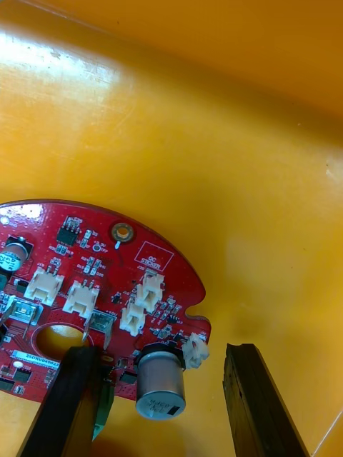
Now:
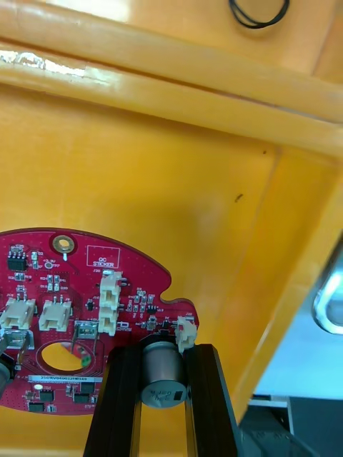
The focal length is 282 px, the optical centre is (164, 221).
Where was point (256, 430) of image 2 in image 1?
out of view
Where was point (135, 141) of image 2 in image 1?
[232, 151]
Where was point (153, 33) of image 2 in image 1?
out of view
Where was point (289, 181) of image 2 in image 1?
out of view
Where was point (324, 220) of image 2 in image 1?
out of view
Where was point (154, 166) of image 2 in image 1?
[261, 208]
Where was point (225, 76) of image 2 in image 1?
out of view
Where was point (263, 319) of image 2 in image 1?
out of view
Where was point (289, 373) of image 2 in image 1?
out of view
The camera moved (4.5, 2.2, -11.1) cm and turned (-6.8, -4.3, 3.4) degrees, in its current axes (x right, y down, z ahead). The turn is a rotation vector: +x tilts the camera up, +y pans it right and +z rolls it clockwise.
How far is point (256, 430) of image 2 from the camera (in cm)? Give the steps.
In image 1: out of view, so can't triangulate
Estimated depth ~ 52.4 cm
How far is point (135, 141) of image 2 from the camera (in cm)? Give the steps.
In image 1: (232, 151)
Lens distortion: small
Corrected for the turn = (232, 151) rotated by (6.8, 4.3, -3.4) degrees = (252, 107)
Shift in x = 252 - 135 = 117 px
Pixels from centre = 252 - 164 = 88 px
Depth = (focal length * move right - pixels from centre * move ahead) / shift = (282 * 4.5 - 88 * (-11.1)) / 117 = (1269 - (-976.8)) / 117 = 2245.8 / 117 = 19.2 cm
